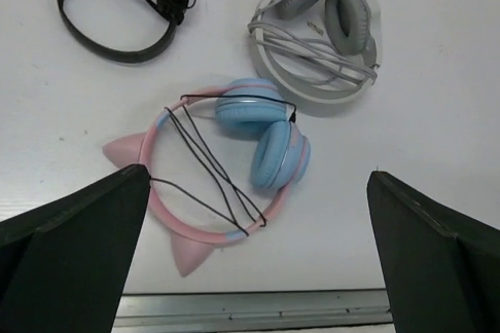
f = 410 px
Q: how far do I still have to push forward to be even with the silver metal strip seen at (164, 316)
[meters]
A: 0.036 meters
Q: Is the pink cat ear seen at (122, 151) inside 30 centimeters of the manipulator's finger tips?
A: nope
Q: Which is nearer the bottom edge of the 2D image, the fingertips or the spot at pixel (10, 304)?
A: the spot at pixel (10, 304)
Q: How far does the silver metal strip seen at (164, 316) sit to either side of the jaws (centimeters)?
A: left: 11.0 centimeters
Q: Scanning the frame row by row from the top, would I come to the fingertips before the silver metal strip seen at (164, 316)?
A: yep
